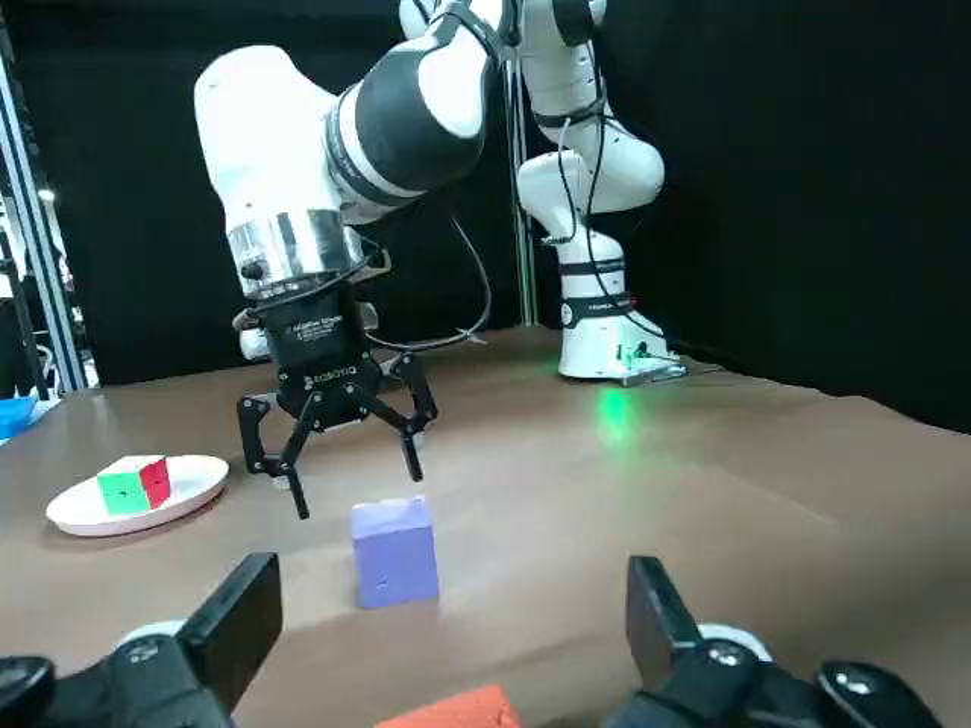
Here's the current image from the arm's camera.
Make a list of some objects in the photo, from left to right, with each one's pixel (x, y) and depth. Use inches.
blue plastic container: [15, 413], 43.6 in
white plate: [81, 510], 25.3 in
multicolored cube: [131, 486], 24.9 in
purple block: [393, 539], 17.1 in

